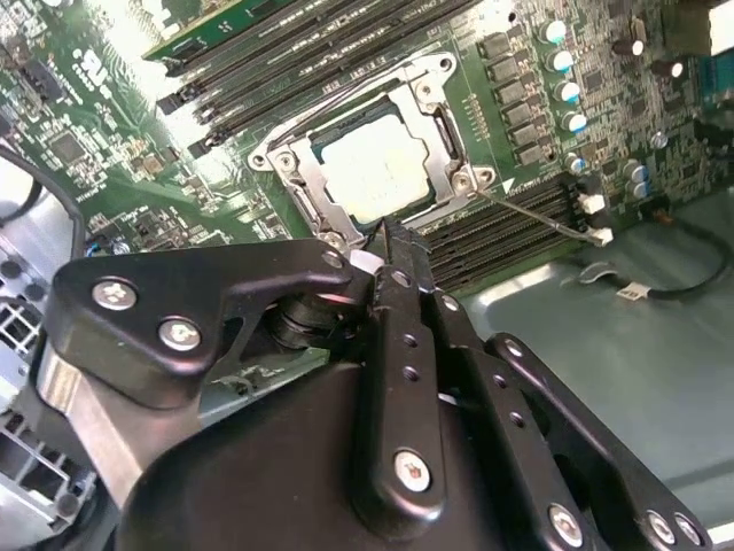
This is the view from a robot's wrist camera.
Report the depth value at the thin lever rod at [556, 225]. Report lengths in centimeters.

23.3 centimeters

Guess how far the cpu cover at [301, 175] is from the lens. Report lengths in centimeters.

21.3 centimeters

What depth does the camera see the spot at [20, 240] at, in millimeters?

241 millimeters

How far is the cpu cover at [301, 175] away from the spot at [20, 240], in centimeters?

16.0 centimeters

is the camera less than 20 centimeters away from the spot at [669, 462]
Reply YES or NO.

YES

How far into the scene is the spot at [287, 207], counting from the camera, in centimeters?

22.6 centimeters

